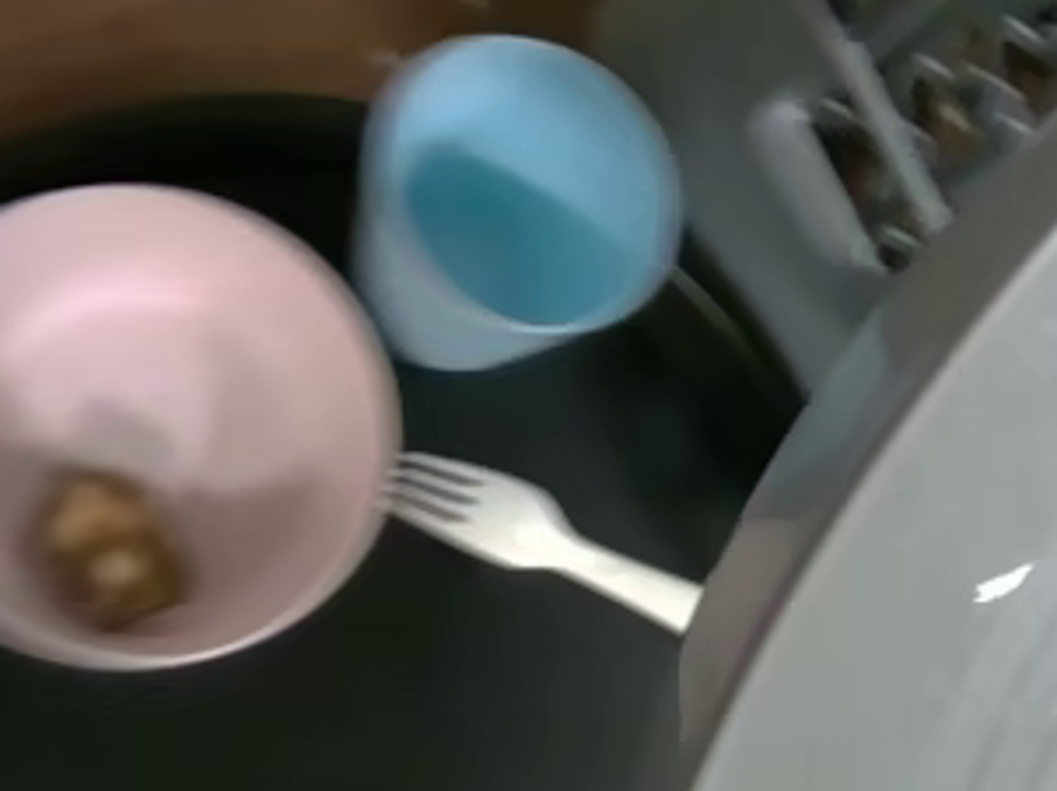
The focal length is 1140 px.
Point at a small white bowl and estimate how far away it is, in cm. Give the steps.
Position in the image: (124, 425)
Edges: (122, 187), (122, 670)
Size in pixels = 670 - 187 = 483 px
Physical size ~ 12.1 cm
Distance from the camera = focal length * physical size / size in pixels = 1140 * 12.1 / 483 = 28.6 cm
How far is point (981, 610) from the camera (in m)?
0.10
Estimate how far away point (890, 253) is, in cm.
35.0
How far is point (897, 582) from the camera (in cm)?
9.4
